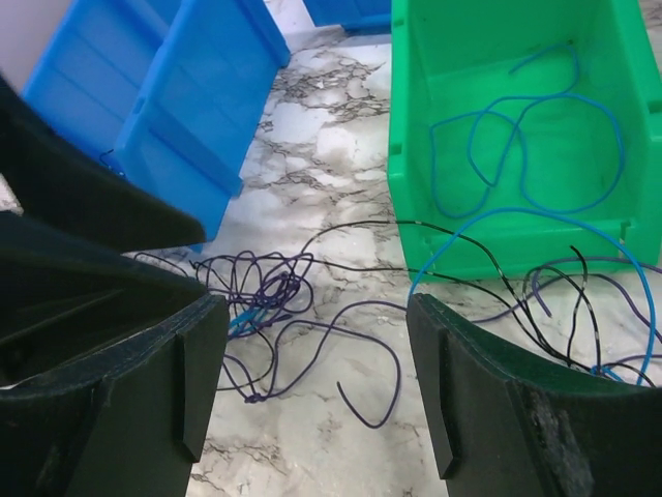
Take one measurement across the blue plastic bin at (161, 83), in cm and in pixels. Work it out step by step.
Physical span ~ 17.6 cm
Edge pixels: (63, 21), (255, 131)
Span in the image = sqrt((255 - 63)**2 + (131 - 21)**2) = 221 px
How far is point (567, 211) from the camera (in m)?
0.238
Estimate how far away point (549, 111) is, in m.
0.268
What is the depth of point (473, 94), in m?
0.293
